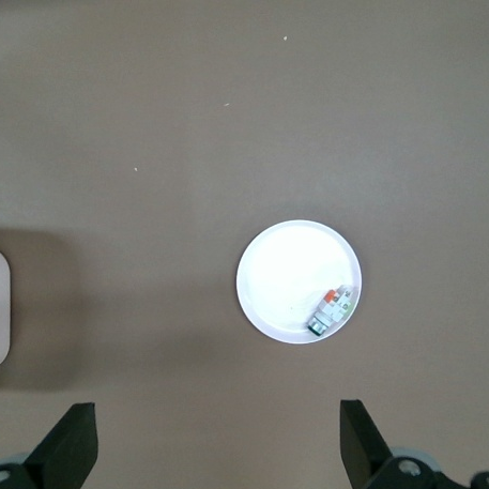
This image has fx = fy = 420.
please estimate depth for the plate at (299, 259)
Answer: 0.624 m
Determine whether the plate at (299, 259) is narrower than 0.083 m. Reply YES or NO.
Answer: NO
